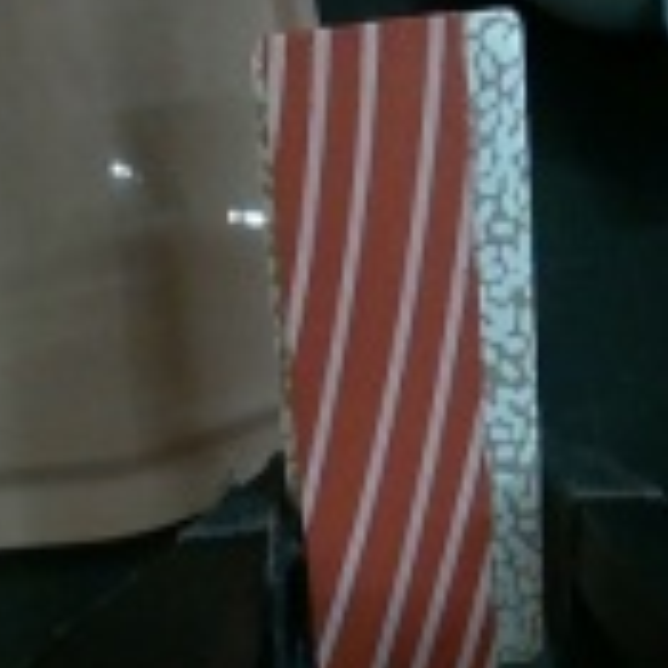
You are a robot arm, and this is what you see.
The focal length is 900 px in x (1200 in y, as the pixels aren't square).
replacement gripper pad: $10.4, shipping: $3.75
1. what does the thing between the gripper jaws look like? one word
Sushi
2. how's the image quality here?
Dim and blurry, low detail
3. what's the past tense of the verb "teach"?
The past tense of "teach" is "taught".
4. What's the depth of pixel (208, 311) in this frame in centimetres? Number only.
27.3
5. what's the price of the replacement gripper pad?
The replacement gripper pad costs $10.4.
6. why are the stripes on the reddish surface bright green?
They aren't, they're pale pinkish-white
